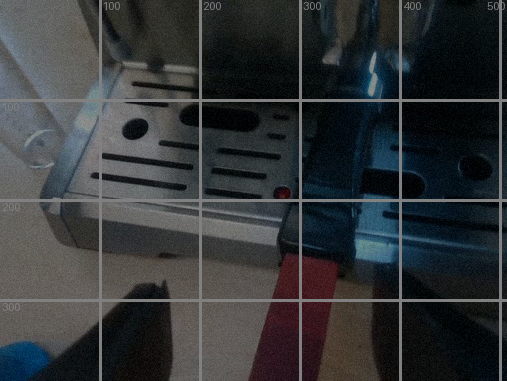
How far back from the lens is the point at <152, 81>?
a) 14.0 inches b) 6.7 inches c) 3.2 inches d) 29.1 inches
a
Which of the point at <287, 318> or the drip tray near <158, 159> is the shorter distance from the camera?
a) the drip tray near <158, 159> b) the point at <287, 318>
b
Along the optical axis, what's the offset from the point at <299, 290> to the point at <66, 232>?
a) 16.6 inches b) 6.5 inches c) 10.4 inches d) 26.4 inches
b
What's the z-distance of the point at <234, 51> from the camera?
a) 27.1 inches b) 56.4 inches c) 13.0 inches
c
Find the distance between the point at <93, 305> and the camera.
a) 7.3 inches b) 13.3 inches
b
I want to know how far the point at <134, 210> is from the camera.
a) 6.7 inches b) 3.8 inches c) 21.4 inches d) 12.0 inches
d
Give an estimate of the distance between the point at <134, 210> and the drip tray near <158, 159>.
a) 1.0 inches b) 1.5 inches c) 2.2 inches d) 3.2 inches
b
